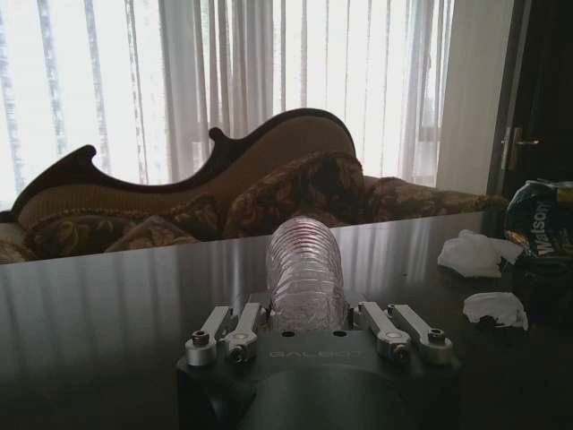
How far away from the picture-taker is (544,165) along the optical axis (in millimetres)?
2043

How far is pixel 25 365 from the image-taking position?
0.23m

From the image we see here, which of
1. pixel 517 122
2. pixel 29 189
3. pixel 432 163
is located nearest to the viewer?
pixel 29 189

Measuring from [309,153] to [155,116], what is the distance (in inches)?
38.18

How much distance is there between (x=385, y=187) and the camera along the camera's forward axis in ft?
5.45

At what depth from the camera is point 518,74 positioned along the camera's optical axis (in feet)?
6.14

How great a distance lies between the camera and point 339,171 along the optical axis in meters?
1.66

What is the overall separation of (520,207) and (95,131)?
6.875ft

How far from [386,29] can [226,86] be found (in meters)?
1.31

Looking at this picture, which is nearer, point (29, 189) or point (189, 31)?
point (29, 189)

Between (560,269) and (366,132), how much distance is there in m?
2.42

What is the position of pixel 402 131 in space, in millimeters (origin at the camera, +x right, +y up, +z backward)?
(941, 718, -2869)

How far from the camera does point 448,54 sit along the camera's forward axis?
2.30 meters

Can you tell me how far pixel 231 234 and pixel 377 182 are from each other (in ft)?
2.48

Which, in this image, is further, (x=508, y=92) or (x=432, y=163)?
(x=432, y=163)

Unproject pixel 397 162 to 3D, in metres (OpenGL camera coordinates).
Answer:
(0.908, 0.469, -2.908)

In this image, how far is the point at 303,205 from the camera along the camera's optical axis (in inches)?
63.12

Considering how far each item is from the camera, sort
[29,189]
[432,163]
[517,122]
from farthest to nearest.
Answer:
[432,163], [517,122], [29,189]

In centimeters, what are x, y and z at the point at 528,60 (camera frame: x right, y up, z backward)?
(128.4, 84.4, -185.7)

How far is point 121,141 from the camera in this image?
2.02 m

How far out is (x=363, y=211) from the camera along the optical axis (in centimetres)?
167.7

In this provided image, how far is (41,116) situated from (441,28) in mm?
2863

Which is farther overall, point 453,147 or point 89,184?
point 453,147
